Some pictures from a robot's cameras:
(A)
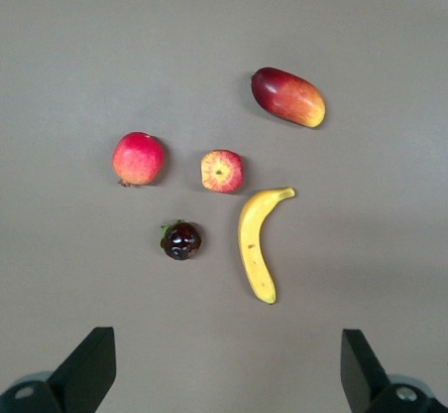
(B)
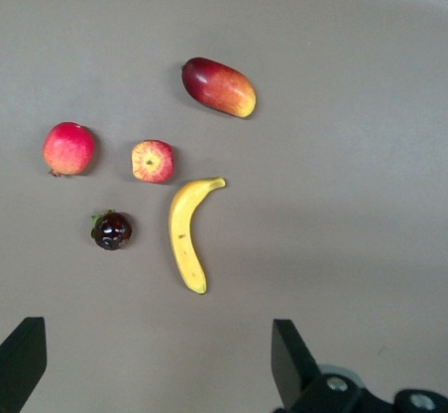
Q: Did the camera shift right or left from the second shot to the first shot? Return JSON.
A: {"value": "left"}
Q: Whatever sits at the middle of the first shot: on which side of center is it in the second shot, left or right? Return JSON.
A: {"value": "left"}
